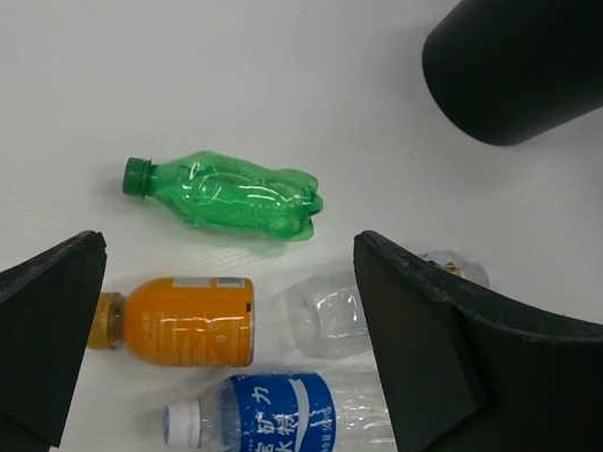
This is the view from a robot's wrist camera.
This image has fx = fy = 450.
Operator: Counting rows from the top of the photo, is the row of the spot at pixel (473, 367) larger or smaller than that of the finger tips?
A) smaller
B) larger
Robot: B
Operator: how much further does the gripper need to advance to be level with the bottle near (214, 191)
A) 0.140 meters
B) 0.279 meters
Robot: A
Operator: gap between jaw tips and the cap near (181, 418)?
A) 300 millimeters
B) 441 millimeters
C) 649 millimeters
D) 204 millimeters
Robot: D
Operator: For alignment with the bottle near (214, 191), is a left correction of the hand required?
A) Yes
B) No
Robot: A
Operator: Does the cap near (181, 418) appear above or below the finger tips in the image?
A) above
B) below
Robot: B
